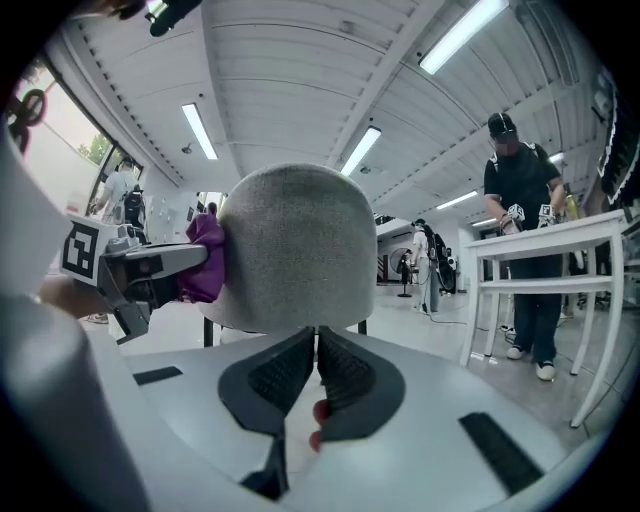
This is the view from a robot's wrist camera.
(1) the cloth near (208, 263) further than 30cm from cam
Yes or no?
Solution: No.
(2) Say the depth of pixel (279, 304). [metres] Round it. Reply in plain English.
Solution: The camera sees pixel (279, 304) at a depth of 0.22m.
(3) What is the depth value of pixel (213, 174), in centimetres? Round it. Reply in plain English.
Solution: From the viewpoint of this photo, pixel (213, 174) is 309cm away.
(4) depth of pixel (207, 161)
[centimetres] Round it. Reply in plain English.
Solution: In this image, the depth of pixel (207, 161) is roughly 261cm.
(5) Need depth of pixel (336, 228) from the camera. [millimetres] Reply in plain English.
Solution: Pixel (336, 228) is at a depth of 235mm.
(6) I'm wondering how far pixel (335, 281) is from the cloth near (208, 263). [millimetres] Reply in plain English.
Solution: The direct distance between the cloth near (208, 263) and pixel (335, 281) works out to 189mm.
